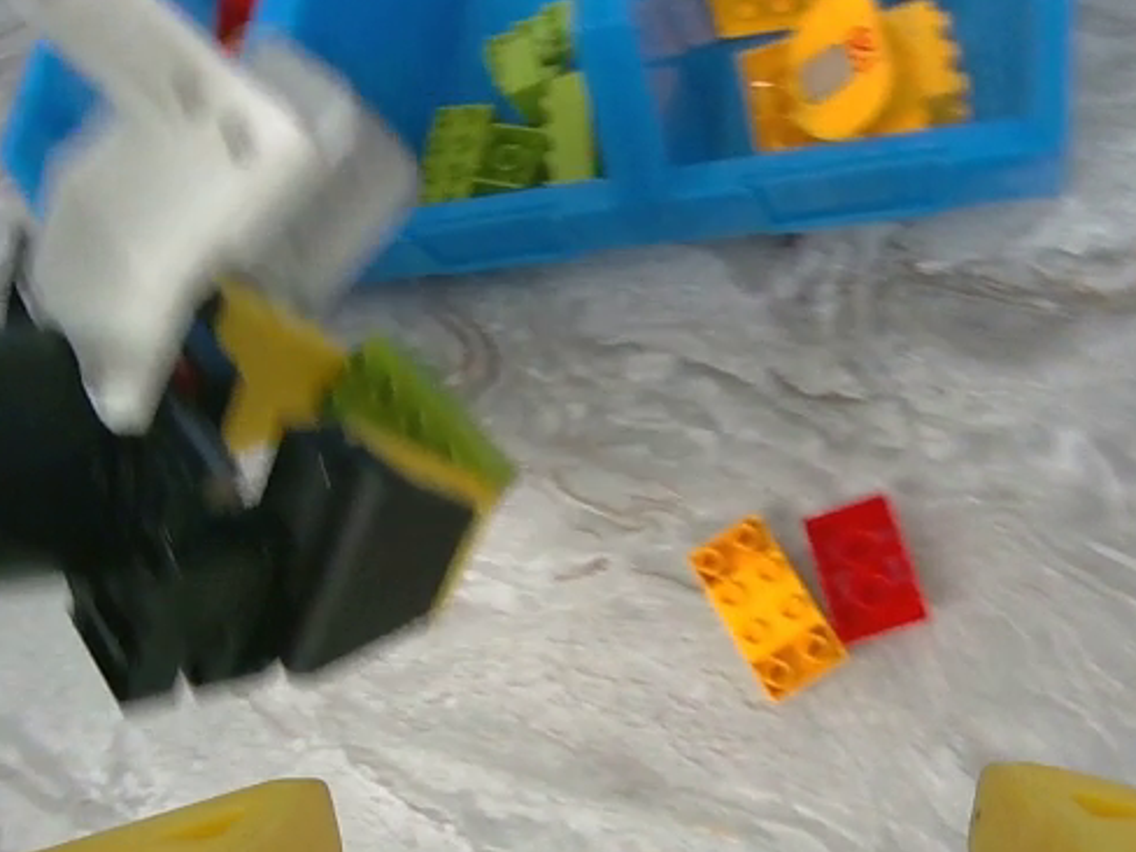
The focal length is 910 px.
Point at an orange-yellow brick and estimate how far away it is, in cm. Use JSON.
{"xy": [762, 601], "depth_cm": 32.9}
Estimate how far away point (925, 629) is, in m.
0.326
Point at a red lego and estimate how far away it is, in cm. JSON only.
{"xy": [869, 590], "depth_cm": 31.5}
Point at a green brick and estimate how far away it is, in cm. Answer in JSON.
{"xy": [462, 129], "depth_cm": 44.7}
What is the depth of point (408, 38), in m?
0.456
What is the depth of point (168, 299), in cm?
17.2
